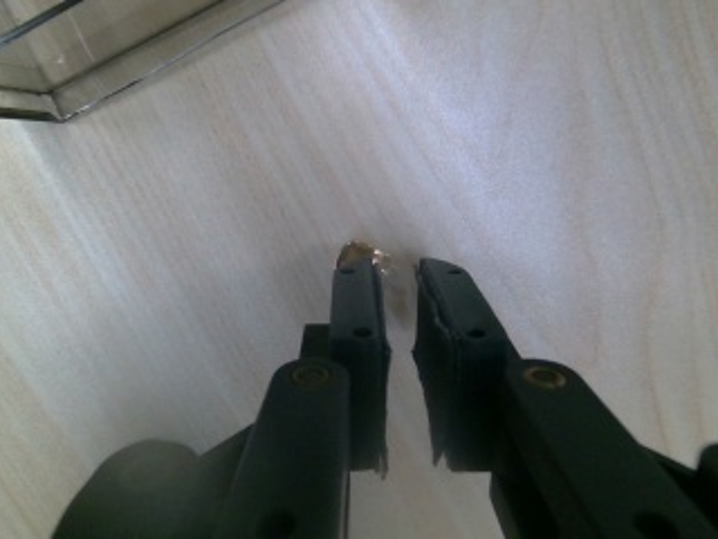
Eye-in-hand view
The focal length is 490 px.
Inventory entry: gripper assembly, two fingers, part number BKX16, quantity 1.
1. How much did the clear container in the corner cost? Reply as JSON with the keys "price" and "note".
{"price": null, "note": "The photo can't show what the container cost."}
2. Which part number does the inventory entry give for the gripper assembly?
The part number given is BKX16.
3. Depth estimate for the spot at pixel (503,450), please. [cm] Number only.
7.2
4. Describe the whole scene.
A dark two-fingered gripper reaches in from the bottom of the photo over a pale surface with a wood grain. A small, shiny, gold-brown object sits by the tip of the left finger. Part of a clear container shows in the top left corner.
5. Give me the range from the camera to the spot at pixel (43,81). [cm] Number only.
10.6
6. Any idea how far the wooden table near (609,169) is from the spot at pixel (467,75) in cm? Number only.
3.9
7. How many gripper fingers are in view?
Two fingers.
